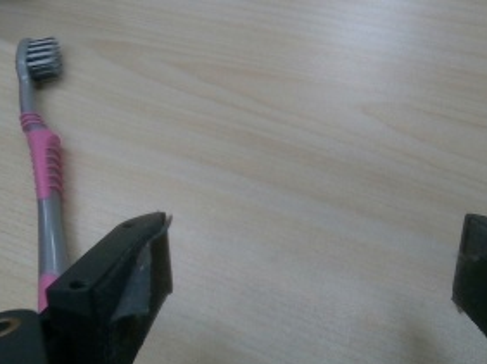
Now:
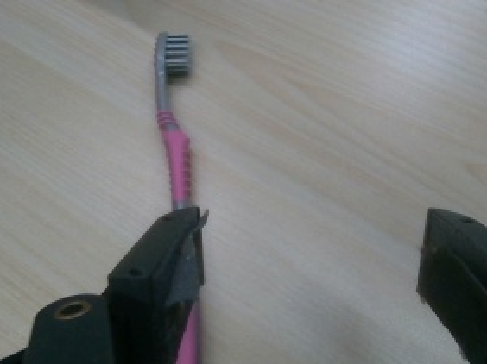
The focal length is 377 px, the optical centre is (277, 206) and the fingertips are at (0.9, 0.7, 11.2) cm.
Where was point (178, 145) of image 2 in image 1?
[42, 142]
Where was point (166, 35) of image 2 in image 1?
[29, 40]
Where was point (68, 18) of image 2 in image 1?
out of view
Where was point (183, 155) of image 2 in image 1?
[47, 151]
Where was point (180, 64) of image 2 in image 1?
[45, 66]
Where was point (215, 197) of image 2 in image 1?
[94, 191]
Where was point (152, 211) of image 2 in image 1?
[16, 216]
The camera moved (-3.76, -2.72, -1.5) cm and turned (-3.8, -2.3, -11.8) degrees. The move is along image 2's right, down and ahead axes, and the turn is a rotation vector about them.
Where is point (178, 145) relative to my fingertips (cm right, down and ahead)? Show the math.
In image 1: (42, 142)
Lens distortion: small
Without the rotation = (42, 142) rotated by (3.8, 2.3, 11.8) degrees = (79, 73)
Parallax in x = 79 - 178 = -99 px
Pixels from centre = 79 - 277 = -198 px
Depth = (focal length * move right - pixels from centre * move ahead) / parallax = (377 * (-3.76) - (-198) * (-1.5)) / (-99) = (-1417.52 - 297) / (-99) = -1714.52 / (-99) = 17.3 cm
Right of the camera = (x - centre x) * depth / focal length = (178 - 277) * 17.3 / 377 = -4.5 cm
Down from the camera = (y - centre y) * depth / focal length = (145 - 206) * 17.3 / 377 = -2.8 cm
Offset = (right, down, depth) - fingertips = (-4.5, -2.8, 17.3) - (0.9, 0.7, 11.2) = (-5.4, -3.5, 6.1) cm
If I closed now, would that point be between the fingertips? no
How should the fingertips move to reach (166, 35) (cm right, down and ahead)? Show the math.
In image 1: (29, 40)
Lens distortion: small
Without the rotation = (29, 40) rotated by (3.8, 2.3, 11.8) degrees = (83, -33)
Parallax in x = 83 - 166 = -83 px
Pixels from centre = 83 - 277 = -194 px
Depth = (focal length * move right - pixels from centre * move ahead) / parallax = (377 * (-3.76) - (-194) * (-1.5)) / (-83) = (-1417.52 - 291) / (-83) = -1708.52 / (-83) = 20.6 cm
Right of the camera ≈ -6.1 cm
Down from the camera ≈ -9.5 cm
Offset = (right, down, depth) - fingertips = (-6.1, -9.5, 20.6) - (0.9, 0.7, 11.2) = (-7.0, -10.2, 9.4) cm
If I closed now, would that point be between the fingertips? no
